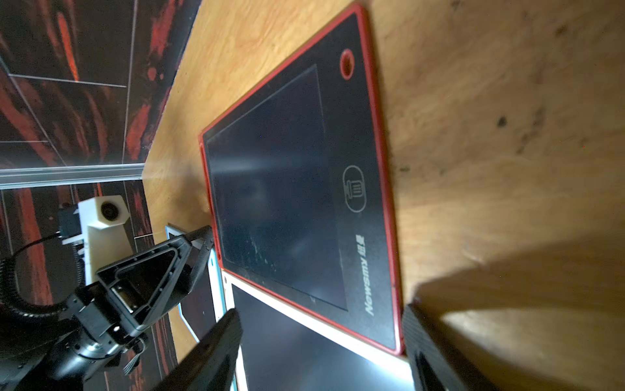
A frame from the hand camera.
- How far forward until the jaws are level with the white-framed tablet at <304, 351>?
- 27 millimeters.
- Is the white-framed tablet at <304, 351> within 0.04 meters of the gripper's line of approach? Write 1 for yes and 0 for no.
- 0
